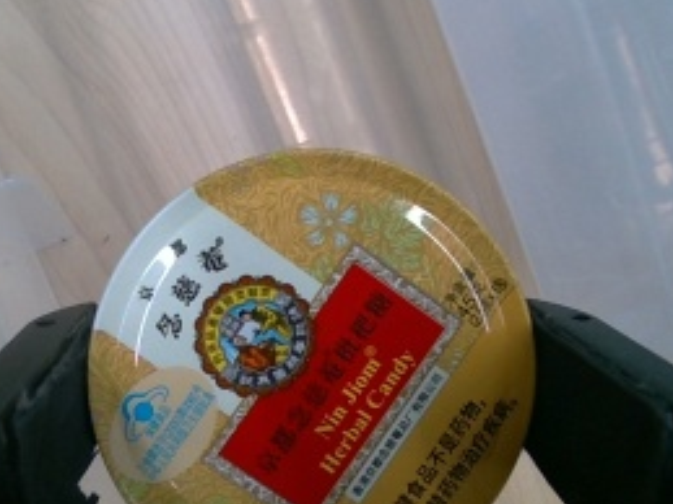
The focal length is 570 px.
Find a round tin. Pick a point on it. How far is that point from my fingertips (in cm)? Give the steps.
Where the fingertips would meet: pixel (303, 337), depth ≈ 11.2 cm
Round tin: pixel (315, 354), depth ≈ 8.2 cm
Ahead = object depth - fingertip depth = 8.2 - 11.2 = -3.0 cm
Right of the fingertips ≈ -0.1 cm
Down from the fingertips ≈ 0.0 cm
Straight-line distance = √(ahead² + right² + down²) = √((-3.0)² + (-0.1)² + 0.0²) = 3.0 cm
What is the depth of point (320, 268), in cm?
8.1
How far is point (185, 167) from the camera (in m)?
0.215
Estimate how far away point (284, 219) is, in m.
0.080
